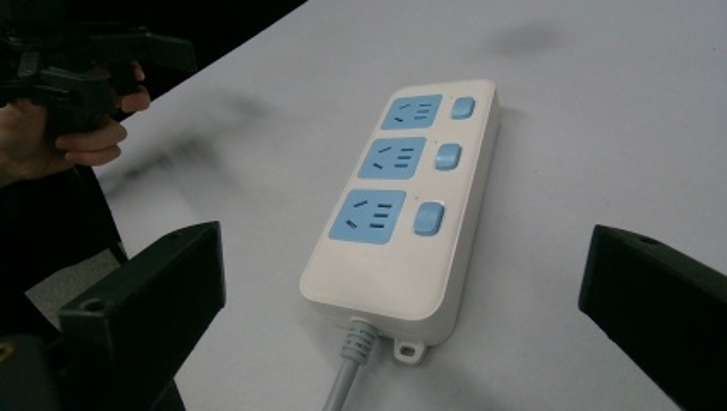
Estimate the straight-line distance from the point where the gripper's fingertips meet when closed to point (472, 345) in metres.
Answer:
0.082

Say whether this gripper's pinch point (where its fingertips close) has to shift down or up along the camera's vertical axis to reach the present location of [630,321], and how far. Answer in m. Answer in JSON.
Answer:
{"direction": "down", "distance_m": 0.019}

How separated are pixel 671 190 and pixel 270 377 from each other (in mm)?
212

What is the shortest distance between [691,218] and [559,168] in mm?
62

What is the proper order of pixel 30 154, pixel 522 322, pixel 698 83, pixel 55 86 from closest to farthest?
1. pixel 522 322
2. pixel 698 83
3. pixel 55 86
4. pixel 30 154

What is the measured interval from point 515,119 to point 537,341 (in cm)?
14.8

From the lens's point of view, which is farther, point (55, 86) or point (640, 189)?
point (55, 86)

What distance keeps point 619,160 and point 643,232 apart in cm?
4.7

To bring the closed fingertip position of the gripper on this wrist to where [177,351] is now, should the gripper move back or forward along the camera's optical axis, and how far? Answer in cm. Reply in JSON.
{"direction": "back", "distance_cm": 4.8}

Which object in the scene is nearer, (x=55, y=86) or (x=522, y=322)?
(x=522, y=322)

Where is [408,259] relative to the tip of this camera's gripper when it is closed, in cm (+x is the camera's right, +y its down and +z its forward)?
(1.2, 1.7, 5.3)

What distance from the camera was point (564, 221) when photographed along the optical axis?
0.600ft

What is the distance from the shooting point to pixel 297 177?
0.941 ft

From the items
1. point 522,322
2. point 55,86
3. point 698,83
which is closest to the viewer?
point 522,322

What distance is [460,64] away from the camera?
311 mm

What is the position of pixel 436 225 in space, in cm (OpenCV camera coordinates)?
(3.3, 0.9, 17.0)

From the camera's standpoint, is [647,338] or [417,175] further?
[417,175]

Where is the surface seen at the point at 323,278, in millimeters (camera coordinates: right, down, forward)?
(-19, 34, 175)

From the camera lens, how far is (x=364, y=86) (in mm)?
344

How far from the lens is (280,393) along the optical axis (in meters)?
0.177

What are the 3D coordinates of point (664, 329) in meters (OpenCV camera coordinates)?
(0.059, 0.024, 0.072)

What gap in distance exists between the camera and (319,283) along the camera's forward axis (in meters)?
0.174

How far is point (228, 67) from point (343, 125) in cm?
30.5

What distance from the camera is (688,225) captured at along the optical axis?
16.0 cm

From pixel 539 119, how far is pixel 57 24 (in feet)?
1.209

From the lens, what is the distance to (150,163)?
402mm

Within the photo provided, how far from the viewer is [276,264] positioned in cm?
23.3
